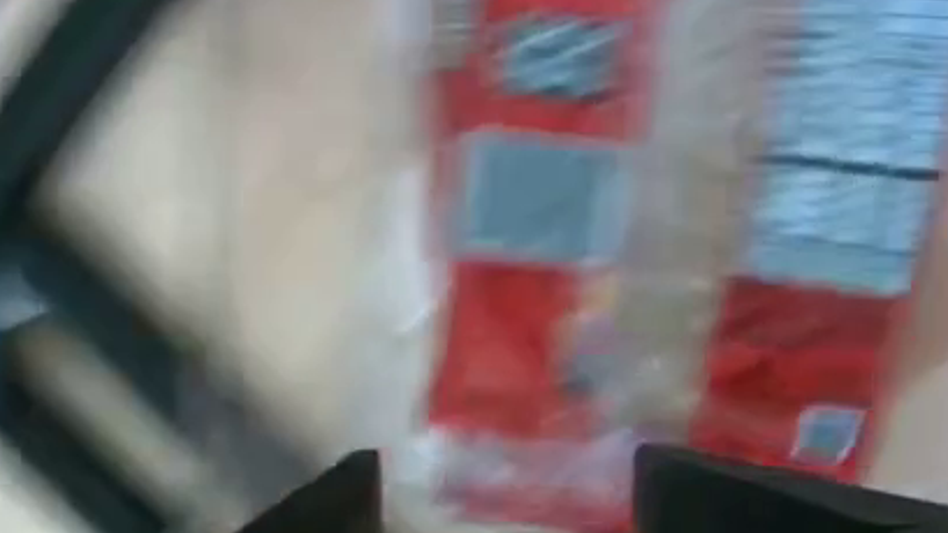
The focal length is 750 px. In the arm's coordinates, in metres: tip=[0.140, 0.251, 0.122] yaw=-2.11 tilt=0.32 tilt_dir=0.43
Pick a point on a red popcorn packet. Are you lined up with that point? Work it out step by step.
Red popcorn packet: pixel (661, 230)
Spot straight below the gripper: (582, 346)
Gap right in the picture ≈ 0.023 m
Gap up in the picture ≈ 0.036 m
Picture right, in the arm's axes = (cos(yaw), sin(yaw)) = (cos(-2.11), sin(-2.11)) = (-0.513, -0.858)
Picture up, in the arm's axes = (-sin(yaw), cos(yaw)) = (0.858, -0.513)
Move = gap right × picture right + gap up × picture up = 0.023 × (-0.513, -0.858) + 0.036 × (0.858, -0.513) = (0.019, -0.038) m
Goal = tip + move = (0.140, 0.251) + (0.019, -0.038) = (0.159, 0.213) m
Length of the move = √(0.019² + (-0.038)²) = 0.042 m
Lined up (within 0.02 m)? 0.042 ≥ 0.02, so no
